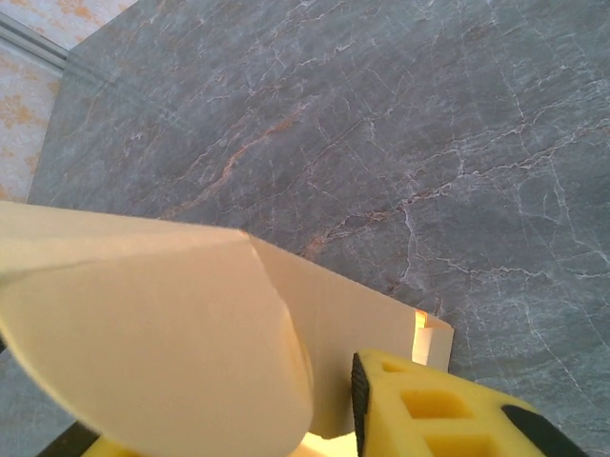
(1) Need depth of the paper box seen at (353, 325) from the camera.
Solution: 3.9 inches
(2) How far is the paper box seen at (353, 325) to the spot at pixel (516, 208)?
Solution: 4.6 inches
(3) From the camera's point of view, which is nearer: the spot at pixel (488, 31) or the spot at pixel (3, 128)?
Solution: the spot at pixel (488, 31)
